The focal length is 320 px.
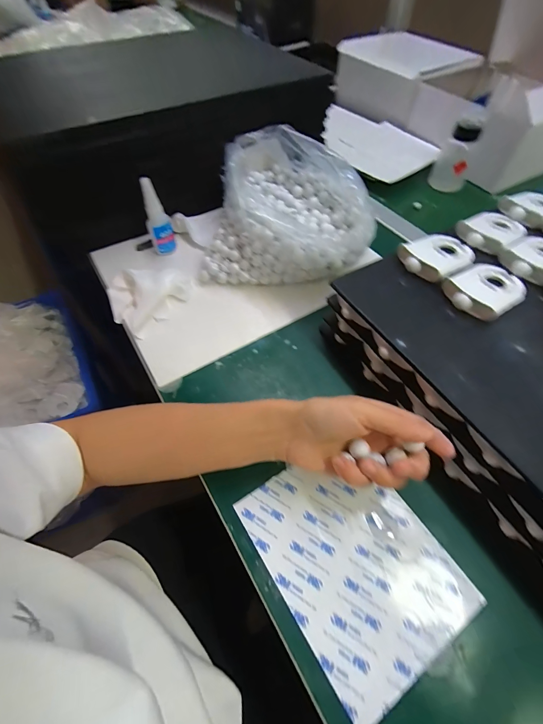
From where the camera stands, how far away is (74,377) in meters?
0.731

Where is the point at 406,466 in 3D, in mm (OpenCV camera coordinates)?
(103, 79, 244)

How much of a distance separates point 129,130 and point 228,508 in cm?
47.1

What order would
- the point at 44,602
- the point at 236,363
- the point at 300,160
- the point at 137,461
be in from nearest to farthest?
1. the point at 44,602
2. the point at 137,461
3. the point at 236,363
4. the point at 300,160

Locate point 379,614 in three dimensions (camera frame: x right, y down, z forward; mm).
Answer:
(86, 201, 256)

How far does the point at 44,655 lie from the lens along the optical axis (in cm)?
18.0

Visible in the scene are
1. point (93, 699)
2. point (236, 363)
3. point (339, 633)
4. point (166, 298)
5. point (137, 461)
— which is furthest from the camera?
point (166, 298)

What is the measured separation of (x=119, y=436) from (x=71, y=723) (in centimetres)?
17.8

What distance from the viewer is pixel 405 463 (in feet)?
0.802

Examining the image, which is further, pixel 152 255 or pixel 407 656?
pixel 152 255

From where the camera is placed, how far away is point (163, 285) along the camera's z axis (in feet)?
1.434

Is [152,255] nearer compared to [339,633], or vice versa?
[339,633]

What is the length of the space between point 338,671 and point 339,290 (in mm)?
323

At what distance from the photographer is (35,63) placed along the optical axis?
1.809 feet

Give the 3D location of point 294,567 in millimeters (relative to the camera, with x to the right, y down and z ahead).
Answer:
(20, 175, 274)

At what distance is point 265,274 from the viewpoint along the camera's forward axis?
0.439m

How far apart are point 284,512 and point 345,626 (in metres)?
0.094

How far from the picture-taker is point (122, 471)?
30.2cm

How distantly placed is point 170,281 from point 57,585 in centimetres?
34.3

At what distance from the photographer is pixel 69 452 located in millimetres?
284

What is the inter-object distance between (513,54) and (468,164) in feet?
1.061

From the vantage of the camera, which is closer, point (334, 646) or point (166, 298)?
point (334, 646)

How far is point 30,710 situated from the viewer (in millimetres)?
165
